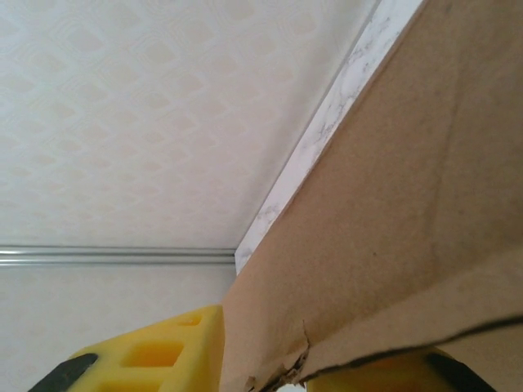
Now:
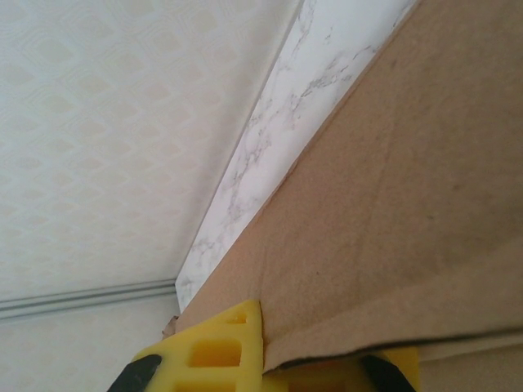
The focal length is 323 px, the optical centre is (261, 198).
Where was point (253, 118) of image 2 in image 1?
[356, 51]
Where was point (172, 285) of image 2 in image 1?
[232, 255]
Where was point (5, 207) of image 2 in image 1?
[69, 145]
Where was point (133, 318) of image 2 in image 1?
[189, 284]
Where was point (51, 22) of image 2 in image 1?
out of view
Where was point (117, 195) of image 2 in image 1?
[183, 145]
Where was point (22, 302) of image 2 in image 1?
[87, 250]
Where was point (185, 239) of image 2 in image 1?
[251, 207]
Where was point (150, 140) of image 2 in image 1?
[225, 78]
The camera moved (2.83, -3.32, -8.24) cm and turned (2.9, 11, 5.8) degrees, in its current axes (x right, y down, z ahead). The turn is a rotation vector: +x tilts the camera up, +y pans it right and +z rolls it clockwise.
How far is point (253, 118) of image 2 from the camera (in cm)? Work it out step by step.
In image 1: (356, 51)
Lens distortion: small
Corrected for the turn = (356, 51) rotated by (-2.9, -11, -5.8) degrees = (277, 69)
Disparity in y = 69 - 118 = -49 px
Pixels from centre = 69 - 198 = -129 px
Depth = (focal length * move down - pixels from centre * move ahead) / disparity = (323 * (-3.32) - (-129) * (-8.24)) / (-49) = (-1072.36 - 1062.96) / (-49) = -2135.32 / (-49) = 43.6 cm
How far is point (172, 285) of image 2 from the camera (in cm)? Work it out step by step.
In image 1: (232, 255)
Lens distortion: small
Corrected for the turn = (232, 255) rotated by (-2.9, -11, -5.8) degrees = (174, 280)
Disparity in y = 280 - 285 = -5 px, too small to triangulate
Estimated depth: about 83.2 cm
